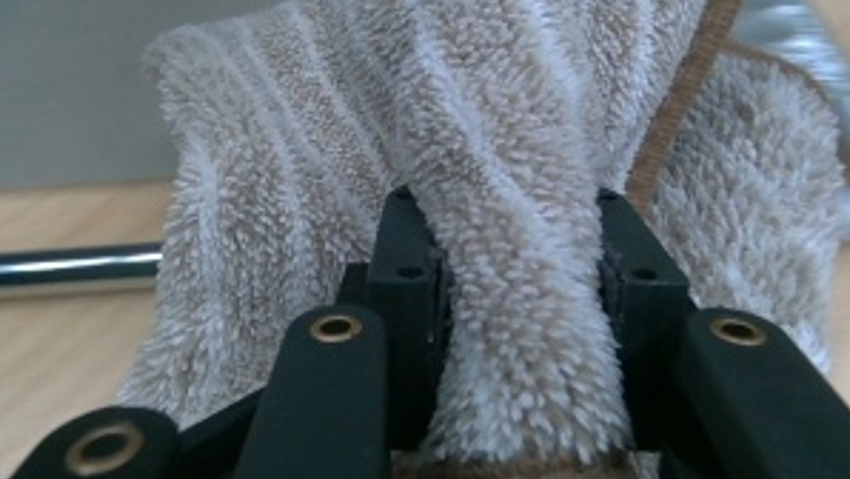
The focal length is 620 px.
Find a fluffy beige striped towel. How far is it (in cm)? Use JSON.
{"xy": [477, 72], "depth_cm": 9.7}
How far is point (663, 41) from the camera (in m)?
0.103
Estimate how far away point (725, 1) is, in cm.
10.8
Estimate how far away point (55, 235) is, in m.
0.143
